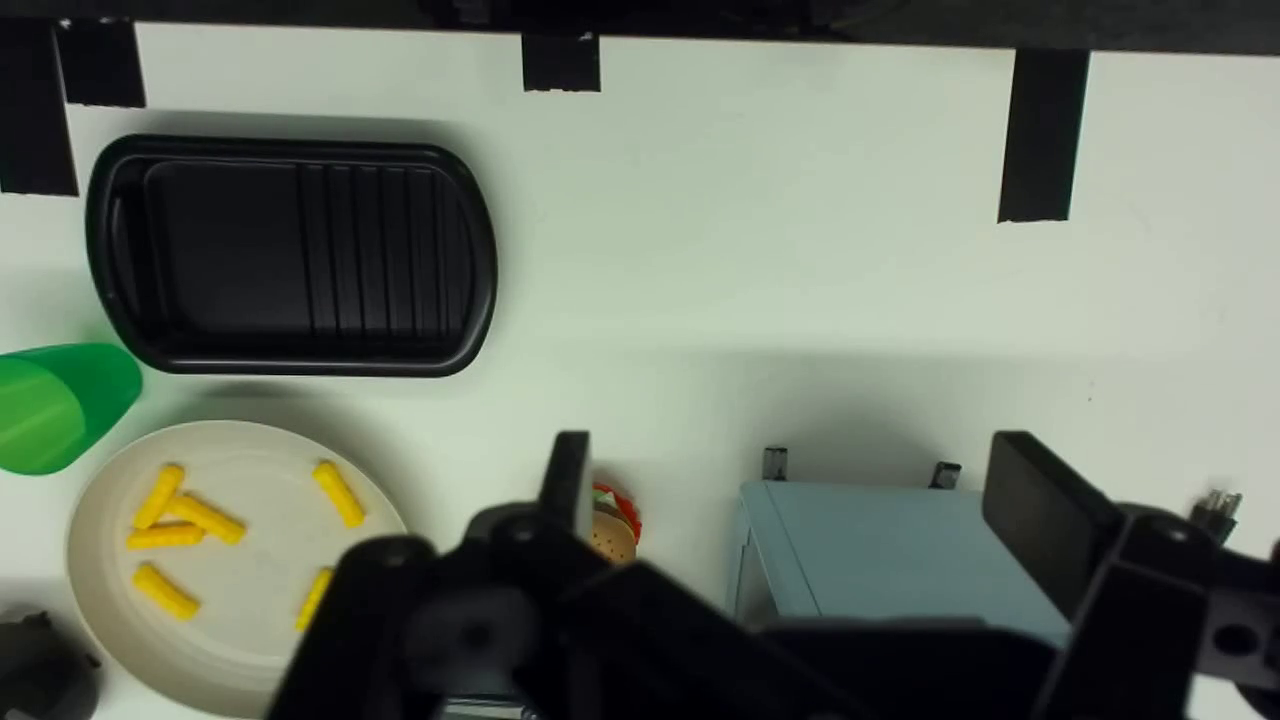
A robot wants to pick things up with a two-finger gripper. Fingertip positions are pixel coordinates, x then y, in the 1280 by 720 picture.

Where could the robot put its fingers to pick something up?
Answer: [[315, 323], [321, 380]]

